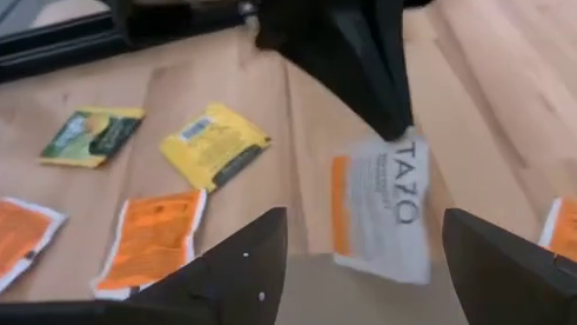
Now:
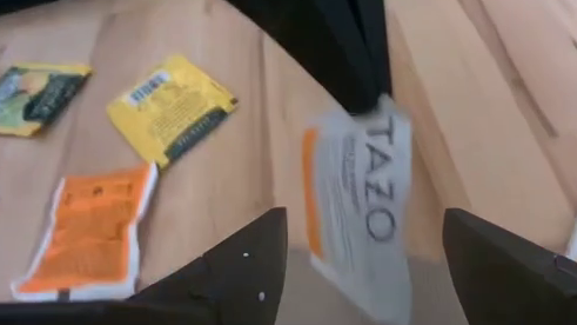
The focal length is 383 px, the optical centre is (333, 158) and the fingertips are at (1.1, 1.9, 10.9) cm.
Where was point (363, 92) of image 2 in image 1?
[393, 125]
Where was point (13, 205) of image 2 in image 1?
[84, 222]
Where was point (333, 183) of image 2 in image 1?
[366, 190]
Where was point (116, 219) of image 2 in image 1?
[176, 232]
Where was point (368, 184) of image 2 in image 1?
[397, 185]
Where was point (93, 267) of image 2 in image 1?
[158, 270]
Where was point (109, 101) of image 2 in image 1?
[162, 139]
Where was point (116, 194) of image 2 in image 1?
[176, 212]
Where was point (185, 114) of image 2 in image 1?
[227, 150]
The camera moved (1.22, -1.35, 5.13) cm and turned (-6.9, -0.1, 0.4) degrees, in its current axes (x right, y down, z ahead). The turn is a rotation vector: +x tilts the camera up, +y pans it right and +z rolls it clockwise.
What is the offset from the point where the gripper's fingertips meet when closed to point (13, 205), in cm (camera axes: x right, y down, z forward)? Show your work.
Match in image 1: (84, 222)
Lens distortion: small
Corrected for the turn = (84, 222) rotated by (6.9, 0.1, -0.4) degrees = (88, 177)
Shift in x = 88 - 13 = 75 px
Pixels from centre = 88 - 333 = -245 px
Depth = (focal length * move right - pixels from centre * move ahead) / shift = (383 * 1.22 - (-245) * 5.13) / 75 = (467.26 - (-1256.85)) / 75 = 1724.11 / 75 = 23.0 cm
Right of the camera ≈ -19.5 cm
Down from the camera ≈ 2.9 cm
Offset = (right, down, depth) - fingertips = (-19.5, 2.9, 23.0) - (1.1, 1.9, 10.9) = (-20.6, 1.0, 12.1) cm
Between the fingers? no
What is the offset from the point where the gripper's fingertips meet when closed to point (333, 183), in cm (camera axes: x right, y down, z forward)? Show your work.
Match in image 1: (366, 190)
Lens distortion: small
Corrected for the turn = (366, 190) rotated by (6.9, 0.1, -0.4) degrees = (367, 144)
Shift in y = 144 - 183 = -39 px
Pixels from centre = 144 - 158 = -14 px
Depth = (focal length * move down - pixels from centre * move ahead) / shift = (383 * (-1.35) - (-14) * 5.13) / (-39) = (-517.05 - (-71.82)) / (-39) = -445.23 / (-39) = 11.4 cm
Right of the camera = (x - centre x) * depth / focal length = (333 - 333) * 11.4 / 383 = 0.0 cm
Down from the camera = (y - centre y) * depth / focal length = (183 - 158) * 11.4 / 383 = 0.7 cm
Offset = (right, down, depth) - fingertips = (0.0, 0.7, 11.4) - (1.1, 1.9, 10.9) = (-1.1, -1.2, 0.5) cm
Between the fingers? maybe
